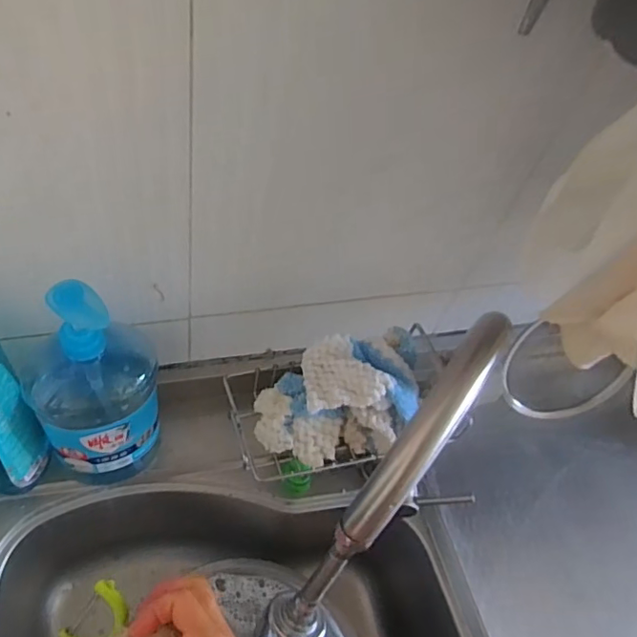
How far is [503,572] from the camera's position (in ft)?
1.959

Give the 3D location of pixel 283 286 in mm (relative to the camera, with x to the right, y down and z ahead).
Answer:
(-43, -28, 564)

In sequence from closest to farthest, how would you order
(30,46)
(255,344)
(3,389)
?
(30,46) → (3,389) → (255,344)

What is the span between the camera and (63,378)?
1.501 feet

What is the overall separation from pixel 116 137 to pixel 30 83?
64 millimetres

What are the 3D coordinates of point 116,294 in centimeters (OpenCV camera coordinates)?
(-19.4, -2.1, 49.5)

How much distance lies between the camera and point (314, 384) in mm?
467

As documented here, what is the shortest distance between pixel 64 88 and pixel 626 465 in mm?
695

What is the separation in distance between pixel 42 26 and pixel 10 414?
30.7cm

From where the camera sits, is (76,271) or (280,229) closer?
(76,271)

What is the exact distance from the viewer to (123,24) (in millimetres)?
337

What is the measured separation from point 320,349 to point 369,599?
426mm

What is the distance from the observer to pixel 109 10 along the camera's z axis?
32.9 cm

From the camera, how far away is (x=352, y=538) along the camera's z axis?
13.22 inches

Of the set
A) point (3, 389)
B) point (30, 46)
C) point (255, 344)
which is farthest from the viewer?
point (255, 344)

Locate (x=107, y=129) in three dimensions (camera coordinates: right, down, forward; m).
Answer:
(-0.151, -0.129, 0.379)

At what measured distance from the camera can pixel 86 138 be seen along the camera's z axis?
1.235 feet

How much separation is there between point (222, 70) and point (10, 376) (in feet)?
0.983

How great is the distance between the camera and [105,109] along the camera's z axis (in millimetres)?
368

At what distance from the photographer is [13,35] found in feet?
1.050

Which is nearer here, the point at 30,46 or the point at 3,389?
the point at 30,46

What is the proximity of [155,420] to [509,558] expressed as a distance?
0.401 metres
